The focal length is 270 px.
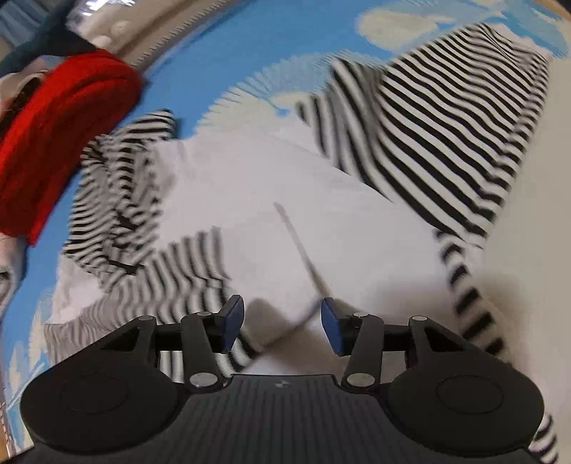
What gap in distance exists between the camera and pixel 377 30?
0.277m

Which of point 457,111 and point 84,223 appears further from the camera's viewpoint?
point 84,223

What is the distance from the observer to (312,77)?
0.908 ft

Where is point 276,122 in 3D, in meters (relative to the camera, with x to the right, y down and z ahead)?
(-0.009, -0.128, 0.265)

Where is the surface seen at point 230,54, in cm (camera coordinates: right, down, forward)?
(-10.2, -35.0, 40.1)

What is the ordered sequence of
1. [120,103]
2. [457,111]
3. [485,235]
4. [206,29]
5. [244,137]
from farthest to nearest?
[206,29], [120,103], [244,137], [457,111], [485,235]

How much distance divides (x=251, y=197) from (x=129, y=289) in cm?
16.1

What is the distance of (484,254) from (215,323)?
16.7 centimetres

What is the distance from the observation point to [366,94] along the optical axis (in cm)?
21.2

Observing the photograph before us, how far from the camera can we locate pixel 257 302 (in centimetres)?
18.6

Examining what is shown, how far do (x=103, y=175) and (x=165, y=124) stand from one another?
12.8 centimetres

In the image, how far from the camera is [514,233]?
0.136m

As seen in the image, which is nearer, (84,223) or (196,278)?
(196,278)

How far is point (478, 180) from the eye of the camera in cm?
16.0

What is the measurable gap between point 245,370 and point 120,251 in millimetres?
215

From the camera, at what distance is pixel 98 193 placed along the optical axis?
1.084 ft

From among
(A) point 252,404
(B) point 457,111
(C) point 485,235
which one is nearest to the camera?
(A) point 252,404

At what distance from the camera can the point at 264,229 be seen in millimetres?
215

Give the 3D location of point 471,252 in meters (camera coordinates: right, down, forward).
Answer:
(0.124, 0.007, 0.146)

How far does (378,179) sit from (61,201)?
69.7cm

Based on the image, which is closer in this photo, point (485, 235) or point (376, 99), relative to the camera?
point (485, 235)

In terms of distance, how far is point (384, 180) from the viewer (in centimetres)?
19.2

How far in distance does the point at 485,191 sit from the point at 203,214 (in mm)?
248
